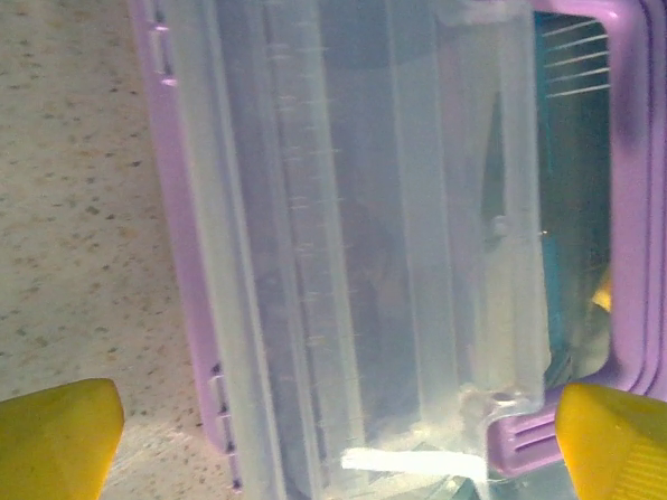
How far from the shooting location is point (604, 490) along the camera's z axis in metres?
0.078

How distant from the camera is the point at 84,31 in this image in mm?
175

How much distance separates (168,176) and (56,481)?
0.498 feet

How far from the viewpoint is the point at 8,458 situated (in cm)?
6.4

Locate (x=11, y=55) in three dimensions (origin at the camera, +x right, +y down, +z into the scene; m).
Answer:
(-0.120, -0.073, 0.159)

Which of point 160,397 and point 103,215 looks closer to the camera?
point 103,215

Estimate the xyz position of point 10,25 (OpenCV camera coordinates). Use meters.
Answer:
(-0.120, -0.083, 0.159)

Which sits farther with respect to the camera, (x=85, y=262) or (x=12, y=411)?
(x=85, y=262)

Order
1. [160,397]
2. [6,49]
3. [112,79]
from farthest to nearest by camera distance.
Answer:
[160,397], [112,79], [6,49]

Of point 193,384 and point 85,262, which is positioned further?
point 193,384

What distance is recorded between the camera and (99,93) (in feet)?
0.593

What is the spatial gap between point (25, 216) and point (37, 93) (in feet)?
0.157

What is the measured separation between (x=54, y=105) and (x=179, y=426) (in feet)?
0.513

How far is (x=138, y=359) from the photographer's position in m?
0.200

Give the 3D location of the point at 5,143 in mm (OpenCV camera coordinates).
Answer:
(-122, -40, 160)

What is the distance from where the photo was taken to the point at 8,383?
0.165 metres

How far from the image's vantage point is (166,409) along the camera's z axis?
0.692 feet

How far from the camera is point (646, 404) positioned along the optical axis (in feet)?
0.259

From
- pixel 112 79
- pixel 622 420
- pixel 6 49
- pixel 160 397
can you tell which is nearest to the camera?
pixel 622 420

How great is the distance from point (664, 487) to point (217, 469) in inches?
8.60

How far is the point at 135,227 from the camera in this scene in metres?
0.196

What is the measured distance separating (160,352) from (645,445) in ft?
0.631

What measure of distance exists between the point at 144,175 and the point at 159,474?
144mm
